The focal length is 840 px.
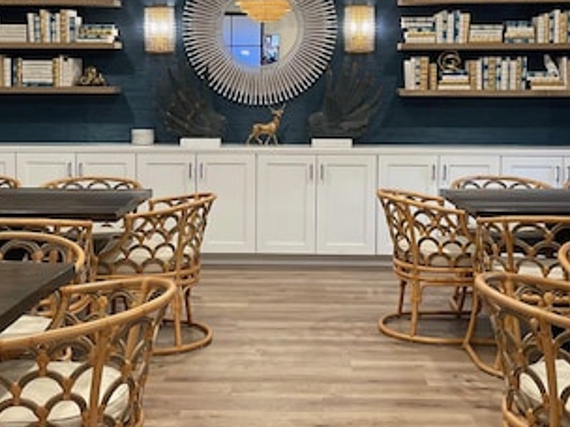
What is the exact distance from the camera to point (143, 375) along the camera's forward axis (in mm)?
2309

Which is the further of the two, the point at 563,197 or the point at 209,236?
the point at 209,236

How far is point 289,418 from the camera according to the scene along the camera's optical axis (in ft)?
11.7

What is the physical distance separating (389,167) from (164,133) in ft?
6.04

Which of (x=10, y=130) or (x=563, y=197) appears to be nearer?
(x=563, y=197)

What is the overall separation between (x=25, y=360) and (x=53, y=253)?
81 cm

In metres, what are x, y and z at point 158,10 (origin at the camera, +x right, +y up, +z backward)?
(-1.00, 1.60, -6.49)

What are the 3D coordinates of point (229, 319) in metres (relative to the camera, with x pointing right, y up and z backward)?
(-0.33, -0.61, -4.99)

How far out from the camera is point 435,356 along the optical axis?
4.36 m

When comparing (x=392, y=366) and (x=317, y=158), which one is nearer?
(x=392, y=366)

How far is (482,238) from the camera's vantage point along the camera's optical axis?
3.98 m

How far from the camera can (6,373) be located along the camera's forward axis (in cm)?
251

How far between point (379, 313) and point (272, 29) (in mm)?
2637

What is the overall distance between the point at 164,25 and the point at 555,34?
3003 millimetres

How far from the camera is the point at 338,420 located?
3539 mm

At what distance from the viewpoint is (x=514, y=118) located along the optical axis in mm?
6749

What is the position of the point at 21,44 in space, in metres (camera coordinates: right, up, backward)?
(-2.01, 1.30, -6.30)

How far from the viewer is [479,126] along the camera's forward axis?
6.77 meters

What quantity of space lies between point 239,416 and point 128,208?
3.85 ft

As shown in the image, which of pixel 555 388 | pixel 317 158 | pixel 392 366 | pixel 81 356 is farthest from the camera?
pixel 317 158

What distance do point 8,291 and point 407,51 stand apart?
4.80m

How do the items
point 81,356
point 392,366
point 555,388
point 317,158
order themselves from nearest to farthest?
point 555,388, point 81,356, point 392,366, point 317,158

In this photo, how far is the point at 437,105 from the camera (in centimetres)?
675
